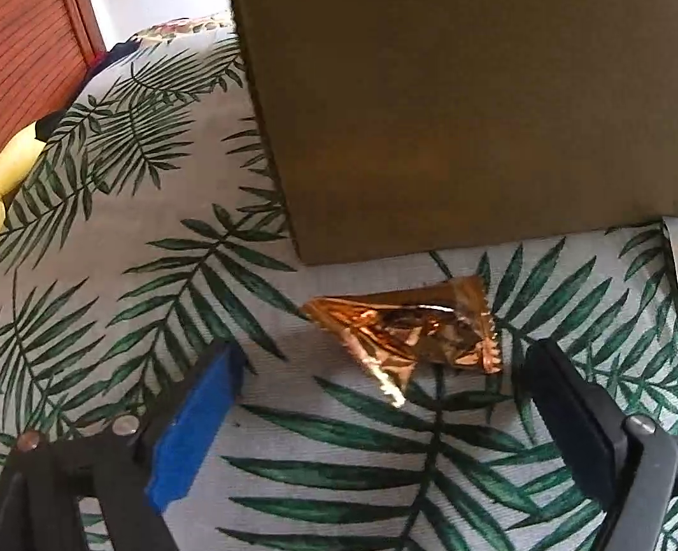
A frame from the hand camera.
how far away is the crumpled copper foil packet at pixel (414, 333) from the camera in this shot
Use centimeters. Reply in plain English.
The camera is separated from the crumpled copper foil packet at pixel (414, 333) by 10.3 centimetres.
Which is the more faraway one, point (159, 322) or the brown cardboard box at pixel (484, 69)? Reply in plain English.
Between point (159, 322) and the brown cardboard box at pixel (484, 69), the one lying at greater depth is point (159, 322).
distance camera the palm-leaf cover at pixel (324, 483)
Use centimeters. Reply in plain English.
The camera is separated from the palm-leaf cover at pixel (324, 483) by 10.1 centimetres.
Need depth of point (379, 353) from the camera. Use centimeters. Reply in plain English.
The camera sees point (379, 353) at a depth of 9.9 centimetres.
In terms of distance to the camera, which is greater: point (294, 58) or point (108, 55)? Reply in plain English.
Of point (294, 58) and point (108, 55), the one sitting further away is point (108, 55).
